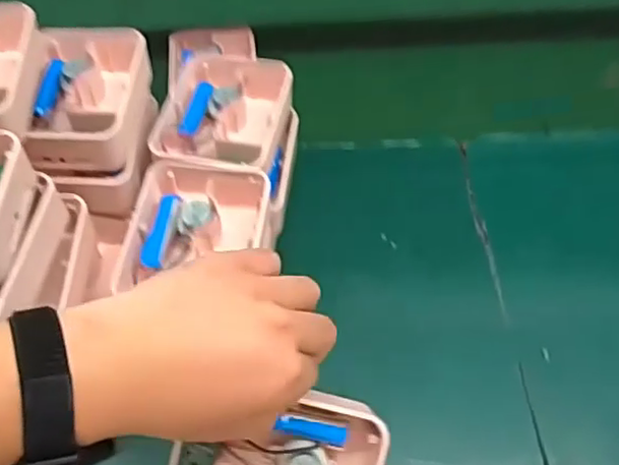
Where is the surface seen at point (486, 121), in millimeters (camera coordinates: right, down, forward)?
(226, -146, 856)

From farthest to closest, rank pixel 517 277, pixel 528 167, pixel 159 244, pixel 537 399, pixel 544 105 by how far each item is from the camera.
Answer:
pixel 544 105 → pixel 528 167 → pixel 517 277 → pixel 537 399 → pixel 159 244

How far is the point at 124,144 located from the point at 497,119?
0.534 meters

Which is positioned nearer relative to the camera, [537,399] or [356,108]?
[537,399]

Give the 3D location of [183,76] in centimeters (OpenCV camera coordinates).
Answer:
(-12.0, -14.7, 58.5)

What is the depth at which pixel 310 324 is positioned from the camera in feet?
1.172

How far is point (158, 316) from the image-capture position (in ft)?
1.024

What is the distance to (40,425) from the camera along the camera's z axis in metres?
0.268

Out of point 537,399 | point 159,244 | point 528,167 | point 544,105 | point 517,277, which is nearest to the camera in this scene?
point 159,244

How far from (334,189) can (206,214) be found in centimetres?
23.2

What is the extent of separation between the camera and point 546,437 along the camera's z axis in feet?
1.702

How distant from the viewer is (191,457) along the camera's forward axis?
416 mm

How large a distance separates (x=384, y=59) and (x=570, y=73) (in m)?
0.226

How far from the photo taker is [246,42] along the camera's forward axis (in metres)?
0.749

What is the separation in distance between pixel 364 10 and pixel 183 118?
50.6 centimetres

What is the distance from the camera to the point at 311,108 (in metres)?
0.890

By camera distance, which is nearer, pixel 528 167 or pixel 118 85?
pixel 118 85

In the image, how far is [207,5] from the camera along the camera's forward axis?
950 mm

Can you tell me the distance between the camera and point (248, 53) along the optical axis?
74.6 cm

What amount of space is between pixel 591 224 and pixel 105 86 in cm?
46.9

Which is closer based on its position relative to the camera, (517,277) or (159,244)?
(159,244)

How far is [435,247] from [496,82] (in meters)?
0.308

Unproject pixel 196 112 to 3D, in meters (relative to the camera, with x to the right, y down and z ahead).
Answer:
(-0.102, -0.107, 0.555)
